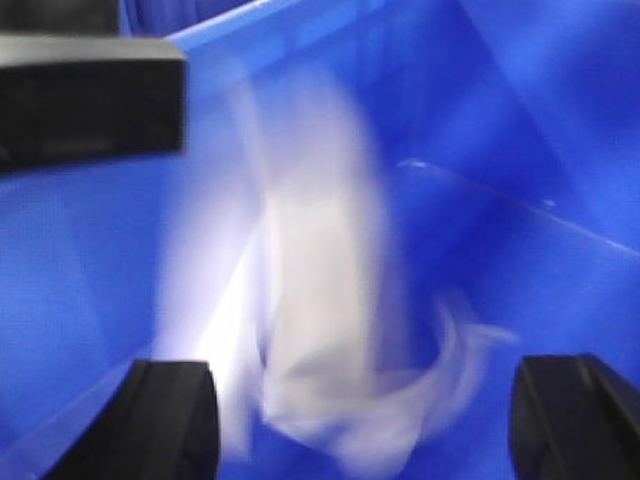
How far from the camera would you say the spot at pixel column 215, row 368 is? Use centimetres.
~35.7 cm.
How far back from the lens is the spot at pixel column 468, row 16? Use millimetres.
~445 mm.
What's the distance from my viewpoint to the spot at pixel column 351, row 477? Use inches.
~13.1 in.
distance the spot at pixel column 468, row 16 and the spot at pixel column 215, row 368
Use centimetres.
~26.8 cm.
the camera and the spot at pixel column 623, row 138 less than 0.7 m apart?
Yes.
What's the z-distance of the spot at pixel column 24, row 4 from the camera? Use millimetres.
~166 mm.
